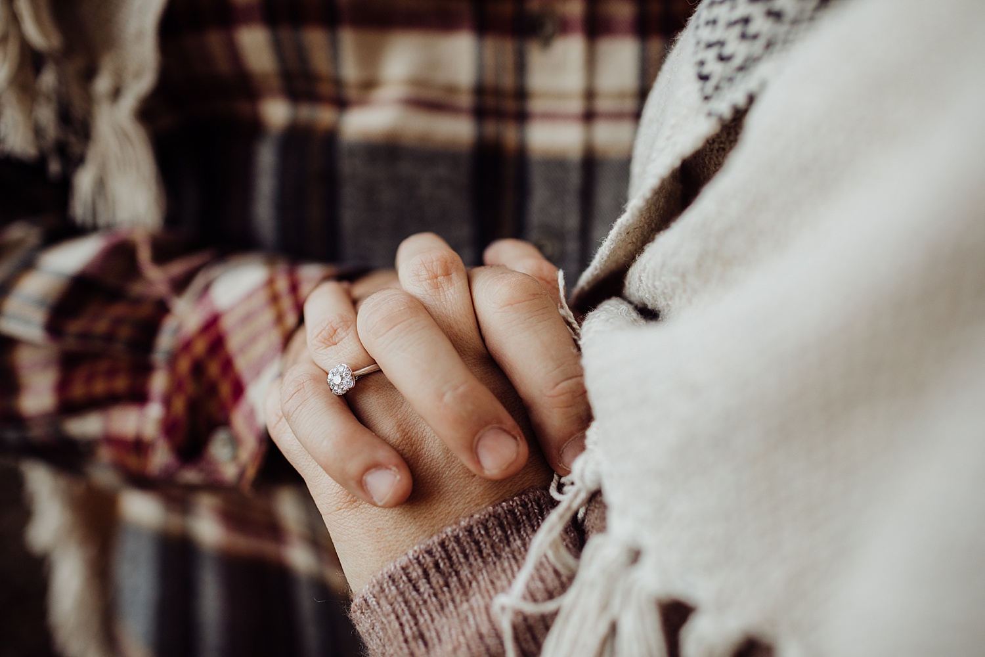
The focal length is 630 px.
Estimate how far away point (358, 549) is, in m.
0.173
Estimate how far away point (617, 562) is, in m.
0.126
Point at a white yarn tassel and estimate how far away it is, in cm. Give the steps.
Location: (567, 309)
Edge pixels: (557, 270), (577, 343)
Size in the image = sqrt((577 - 557)^2 + (343 - 270)^2) = 76 px
Real size ≈ 2.2 cm
Depth = focal length * real size / size in the image = 630 * 2.2 / 76 = 18.2 cm
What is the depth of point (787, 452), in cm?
11.4
